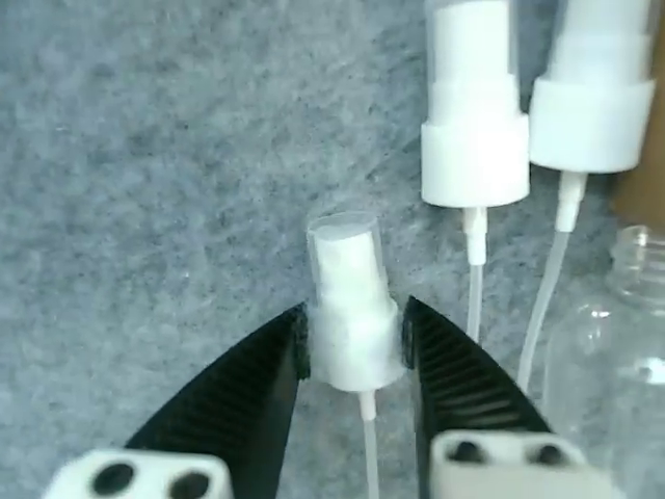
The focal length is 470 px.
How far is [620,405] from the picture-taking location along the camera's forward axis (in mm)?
141

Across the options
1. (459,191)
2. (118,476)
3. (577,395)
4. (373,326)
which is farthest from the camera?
(577,395)

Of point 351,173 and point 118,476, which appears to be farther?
point 351,173

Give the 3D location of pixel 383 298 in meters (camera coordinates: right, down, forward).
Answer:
(0.013, 0.013, 0.120)

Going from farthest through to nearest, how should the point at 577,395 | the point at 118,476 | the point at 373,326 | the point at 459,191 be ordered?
1. the point at 577,395
2. the point at 373,326
3. the point at 459,191
4. the point at 118,476

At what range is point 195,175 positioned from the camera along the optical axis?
117mm

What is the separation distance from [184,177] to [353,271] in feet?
0.158

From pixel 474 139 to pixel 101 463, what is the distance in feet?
0.290

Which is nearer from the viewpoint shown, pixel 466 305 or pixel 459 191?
pixel 459 191

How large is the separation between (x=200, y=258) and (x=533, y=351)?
0.097 meters

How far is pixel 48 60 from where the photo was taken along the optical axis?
0.107m

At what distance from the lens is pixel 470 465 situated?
7.4 cm

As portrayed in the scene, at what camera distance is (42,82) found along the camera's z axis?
0.109 meters

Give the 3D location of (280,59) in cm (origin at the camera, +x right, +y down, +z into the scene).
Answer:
(-1.2, -4.2, 10.6)

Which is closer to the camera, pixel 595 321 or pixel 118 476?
pixel 118 476

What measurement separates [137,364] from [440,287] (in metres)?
0.091

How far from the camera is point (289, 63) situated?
106mm

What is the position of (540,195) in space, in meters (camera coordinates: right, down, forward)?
(0.052, -0.013, 0.116)

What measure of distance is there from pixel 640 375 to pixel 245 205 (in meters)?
0.123

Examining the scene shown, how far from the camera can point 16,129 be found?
11.4 centimetres

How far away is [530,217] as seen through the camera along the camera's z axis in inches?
4.68

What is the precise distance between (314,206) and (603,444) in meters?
0.118

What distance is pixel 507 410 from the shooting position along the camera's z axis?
0.089 meters
